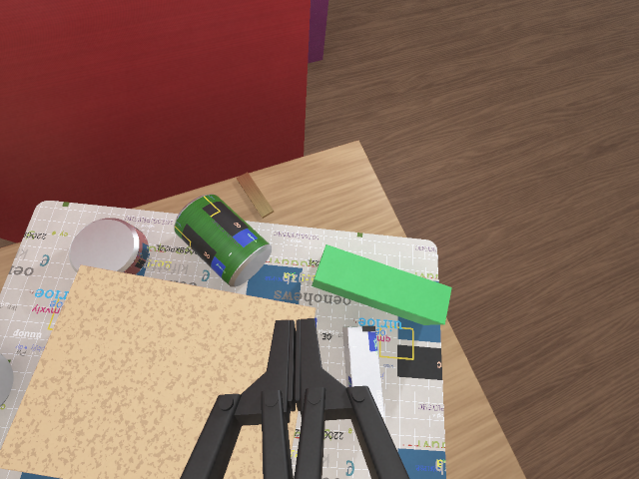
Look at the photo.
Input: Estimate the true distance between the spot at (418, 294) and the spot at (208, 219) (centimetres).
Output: roughly 27.6 cm
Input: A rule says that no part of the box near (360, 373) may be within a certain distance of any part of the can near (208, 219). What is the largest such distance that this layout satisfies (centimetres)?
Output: roughly 14.0 cm
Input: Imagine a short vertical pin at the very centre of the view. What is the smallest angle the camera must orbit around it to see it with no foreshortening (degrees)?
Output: roughly 73°
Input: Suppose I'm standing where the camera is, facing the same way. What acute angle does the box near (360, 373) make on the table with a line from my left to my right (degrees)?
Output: roughly 87°
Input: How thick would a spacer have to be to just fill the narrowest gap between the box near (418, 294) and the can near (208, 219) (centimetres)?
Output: roughly 6.6 cm
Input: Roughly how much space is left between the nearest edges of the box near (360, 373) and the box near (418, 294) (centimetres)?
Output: roughly 2.6 cm
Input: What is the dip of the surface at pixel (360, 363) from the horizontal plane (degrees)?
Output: roughly 0°
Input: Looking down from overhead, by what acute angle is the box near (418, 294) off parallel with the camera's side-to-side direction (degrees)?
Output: roughly 18°
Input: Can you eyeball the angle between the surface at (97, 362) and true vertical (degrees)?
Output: roughly 90°
